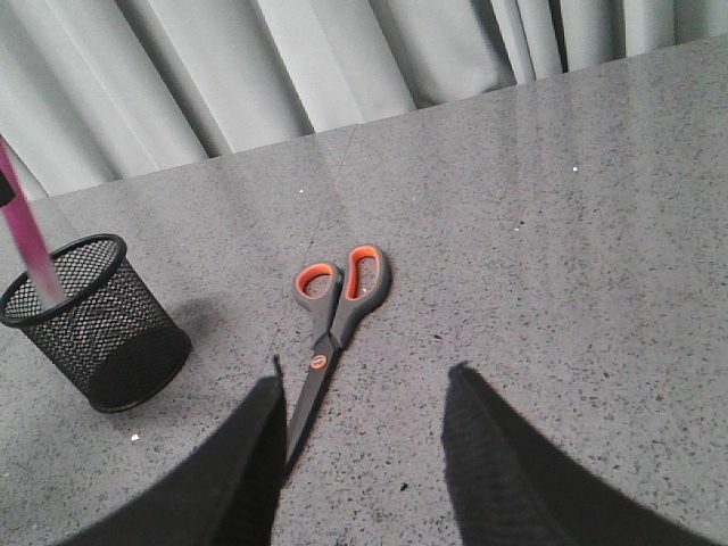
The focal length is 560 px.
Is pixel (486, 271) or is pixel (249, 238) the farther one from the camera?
Probably pixel (249, 238).
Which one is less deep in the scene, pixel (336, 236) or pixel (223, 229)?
It's pixel (336, 236).
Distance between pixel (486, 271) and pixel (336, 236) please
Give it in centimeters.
15.4 cm
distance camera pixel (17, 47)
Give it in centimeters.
69.7 cm or so.
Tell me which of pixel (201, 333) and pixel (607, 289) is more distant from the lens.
Probably pixel (201, 333).
